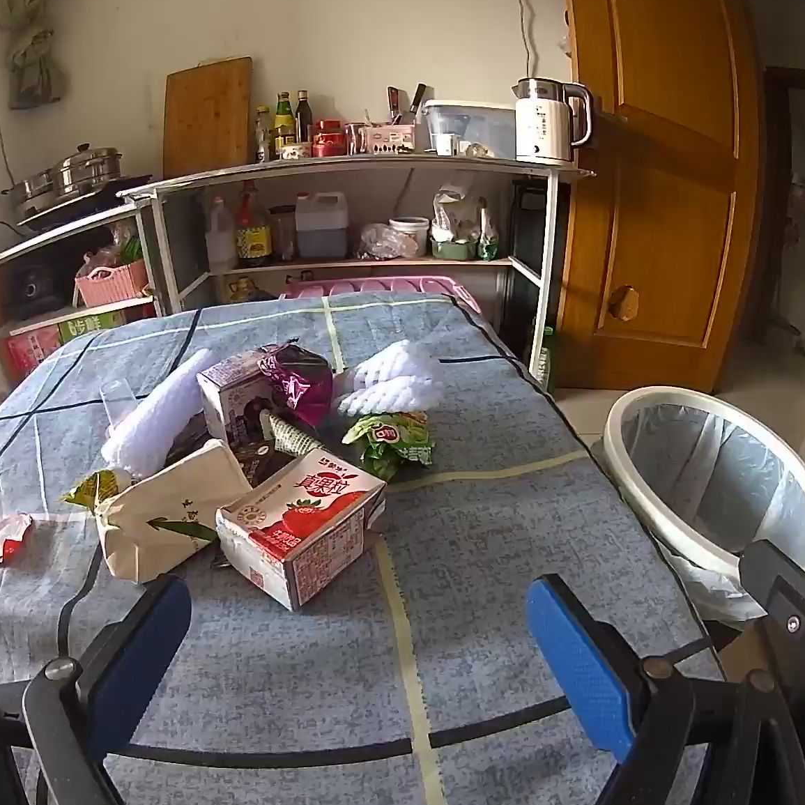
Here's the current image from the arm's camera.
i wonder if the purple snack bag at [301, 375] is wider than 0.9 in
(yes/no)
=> yes
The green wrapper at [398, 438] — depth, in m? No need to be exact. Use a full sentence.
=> From the viewpoint of this photo, the green wrapper at [398, 438] is 0.24 m away.
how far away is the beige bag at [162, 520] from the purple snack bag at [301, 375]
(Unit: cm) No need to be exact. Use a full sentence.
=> A string stretched from the purple snack bag at [301, 375] to the beige bag at [162, 520] would measure 12 cm.
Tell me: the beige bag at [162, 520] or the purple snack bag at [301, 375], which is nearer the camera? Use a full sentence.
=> Checking the beige bag at [162, 520] against the purple snack bag at [301, 375], the one with less depth is the beige bag.
